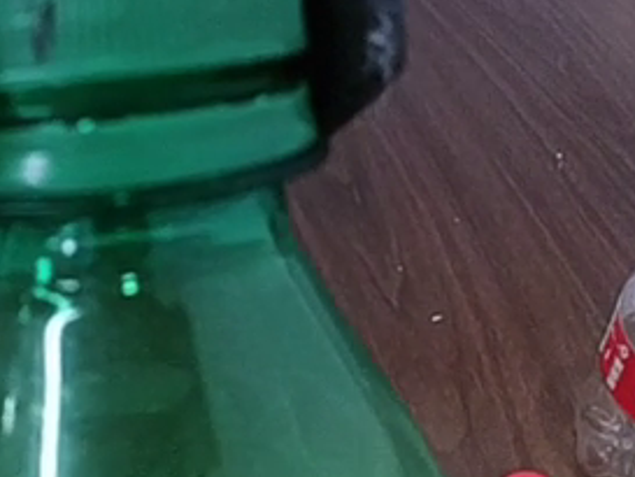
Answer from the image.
**Which is the closer of the two, the spot at pixel <196, 54> or the spot at pixel <391, 245>? Return JSON.**
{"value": "spot at pixel <196, 54>"}

**The spot at pixel <617, 357> vs the spot at pixel <594, 175>: is the first one nearer the camera? Return JSON.**
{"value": true}

**I want to know how far the spot at pixel <538, 447> is from the camera. Use inches. Return JSON.**
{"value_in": 14.0}

**I want to know how far the spot at pixel <587, 33> is from the camera. Use inches. Return JSON.**
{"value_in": 22.9}

**How far off is the spot at pixel <373, 431> from whoever took this picture in inches? Return JSON.**
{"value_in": 2.5}

**Can you measure the spot at pixel <373, 431> to the spot at pixel <391, 245> in inches? Return JSON.**
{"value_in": 15.0}

